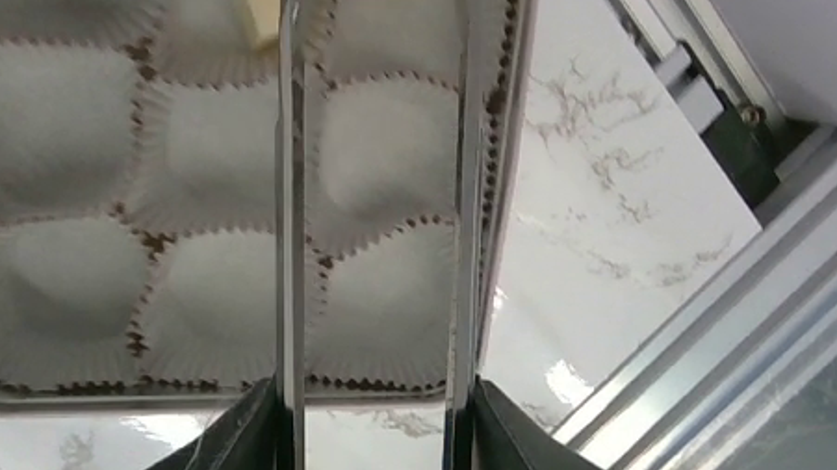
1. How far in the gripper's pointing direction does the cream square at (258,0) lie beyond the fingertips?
5.3 inches
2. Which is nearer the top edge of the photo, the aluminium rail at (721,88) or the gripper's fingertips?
the aluminium rail at (721,88)
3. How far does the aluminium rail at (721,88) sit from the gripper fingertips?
10.7 inches
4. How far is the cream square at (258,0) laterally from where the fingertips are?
left: 1.4 inches
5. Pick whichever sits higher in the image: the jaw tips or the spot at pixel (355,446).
the jaw tips
